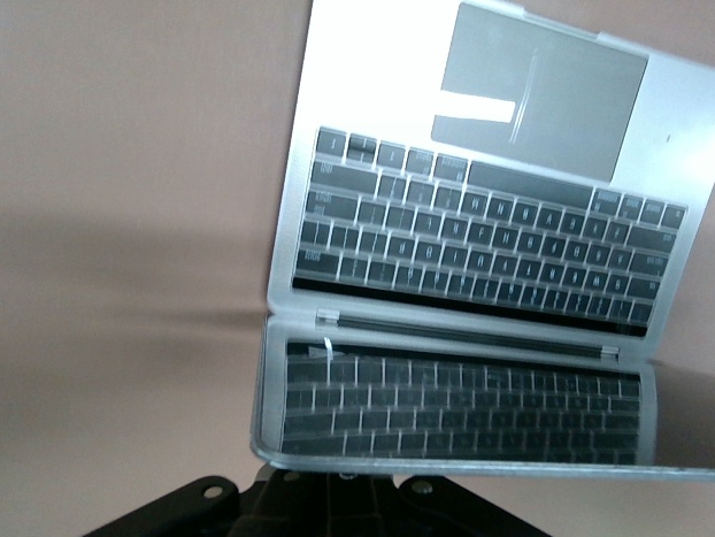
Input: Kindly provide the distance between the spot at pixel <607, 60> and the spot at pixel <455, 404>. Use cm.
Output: 24.7 cm
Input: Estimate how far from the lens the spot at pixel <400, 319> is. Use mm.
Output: 304 mm
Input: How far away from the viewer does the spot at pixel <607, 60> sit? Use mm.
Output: 285 mm
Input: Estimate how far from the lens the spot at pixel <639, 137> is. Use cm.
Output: 30.1 cm
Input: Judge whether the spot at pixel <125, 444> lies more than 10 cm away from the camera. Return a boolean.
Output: true
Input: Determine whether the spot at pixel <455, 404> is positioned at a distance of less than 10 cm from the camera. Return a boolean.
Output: false
